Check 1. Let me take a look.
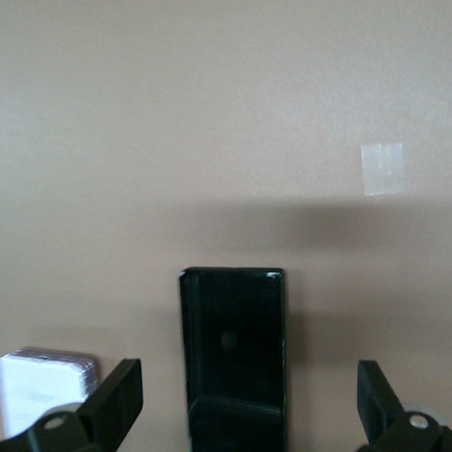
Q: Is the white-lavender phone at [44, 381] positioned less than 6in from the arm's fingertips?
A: No
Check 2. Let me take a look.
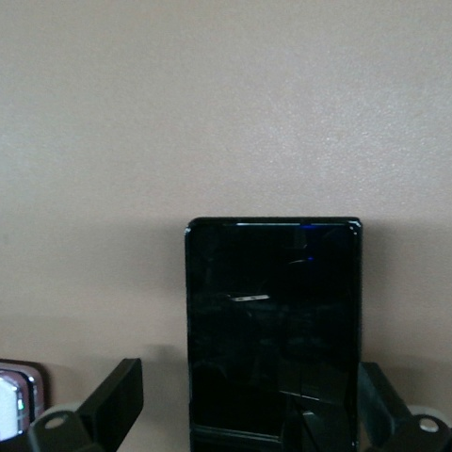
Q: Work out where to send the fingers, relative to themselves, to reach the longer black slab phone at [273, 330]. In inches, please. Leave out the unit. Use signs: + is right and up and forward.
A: (0.4, 1.0, -0.9)
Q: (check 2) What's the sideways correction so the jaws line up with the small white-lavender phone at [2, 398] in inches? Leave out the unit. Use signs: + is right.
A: -4.4
